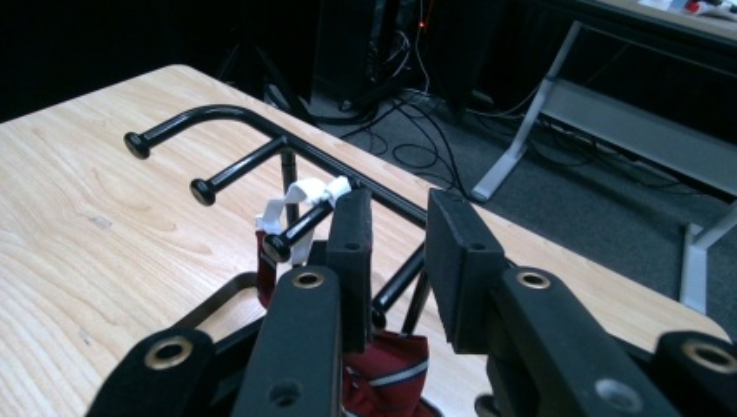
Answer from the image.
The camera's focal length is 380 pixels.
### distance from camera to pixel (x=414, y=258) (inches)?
~5.5 inches

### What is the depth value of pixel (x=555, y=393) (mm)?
~50 millimetres

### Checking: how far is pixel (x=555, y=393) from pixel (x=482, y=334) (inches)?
~1.2 inches

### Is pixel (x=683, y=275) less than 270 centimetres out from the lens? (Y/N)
Y

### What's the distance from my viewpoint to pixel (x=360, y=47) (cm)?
~145.5 centimetres

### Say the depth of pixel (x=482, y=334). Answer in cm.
~7.9 centimetres

